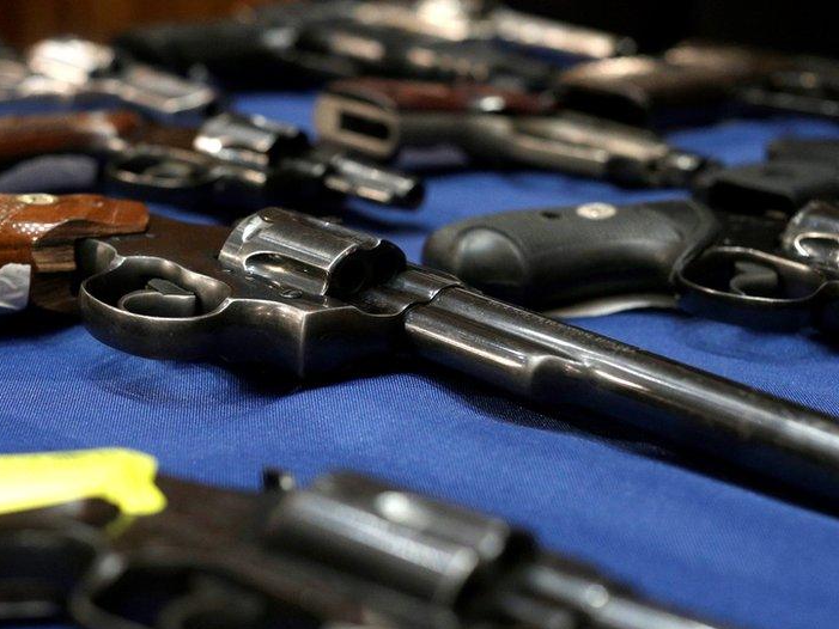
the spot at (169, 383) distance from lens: 56cm
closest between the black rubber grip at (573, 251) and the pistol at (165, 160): the black rubber grip
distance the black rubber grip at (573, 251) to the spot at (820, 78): 35cm
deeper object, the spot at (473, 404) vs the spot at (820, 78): the spot at (820, 78)
